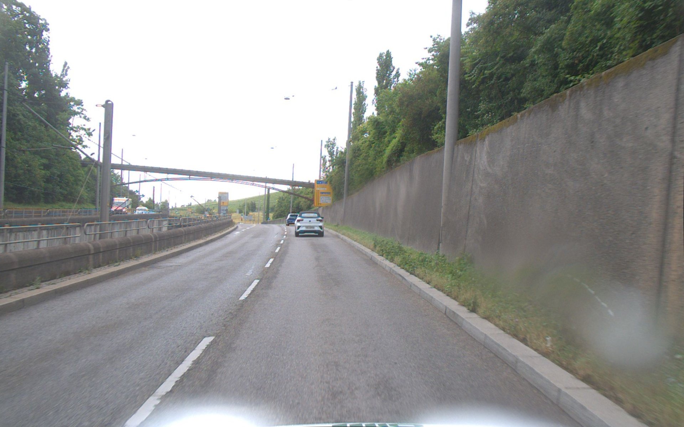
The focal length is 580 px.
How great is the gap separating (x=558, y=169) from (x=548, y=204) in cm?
57

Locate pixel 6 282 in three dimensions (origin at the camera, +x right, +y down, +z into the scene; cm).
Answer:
(-549, 112, 926)

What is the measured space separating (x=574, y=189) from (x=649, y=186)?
1.87 metres

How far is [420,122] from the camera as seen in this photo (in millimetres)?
27409

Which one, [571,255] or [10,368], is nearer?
[10,368]

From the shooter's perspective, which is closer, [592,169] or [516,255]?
[592,169]

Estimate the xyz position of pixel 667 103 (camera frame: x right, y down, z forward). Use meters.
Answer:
(3.46, -1.11, 6.23)

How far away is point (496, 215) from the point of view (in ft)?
38.2

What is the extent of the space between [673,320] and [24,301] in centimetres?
881

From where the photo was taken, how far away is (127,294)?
1078 centimetres

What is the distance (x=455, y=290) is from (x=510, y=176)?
2612 mm

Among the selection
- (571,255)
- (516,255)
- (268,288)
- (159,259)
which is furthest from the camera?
(159,259)

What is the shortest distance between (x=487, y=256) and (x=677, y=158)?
19.9 ft

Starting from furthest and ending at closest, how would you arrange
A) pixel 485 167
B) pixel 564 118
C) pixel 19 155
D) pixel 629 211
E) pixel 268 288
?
pixel 19 155, pixel 485 167, pixel 268 288, pixel 564 118, pixel 629 211

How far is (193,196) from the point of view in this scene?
43.9 metres

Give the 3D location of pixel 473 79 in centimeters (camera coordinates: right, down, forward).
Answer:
(385, -380, 1754)

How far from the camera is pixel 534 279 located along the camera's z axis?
9293 millimetres

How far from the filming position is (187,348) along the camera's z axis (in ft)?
21.5

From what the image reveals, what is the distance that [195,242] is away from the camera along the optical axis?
82.0ft

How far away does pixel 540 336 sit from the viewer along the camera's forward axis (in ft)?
20.3

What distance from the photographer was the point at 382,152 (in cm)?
4052

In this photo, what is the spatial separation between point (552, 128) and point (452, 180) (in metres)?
6.43

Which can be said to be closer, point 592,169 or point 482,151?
point 592,169
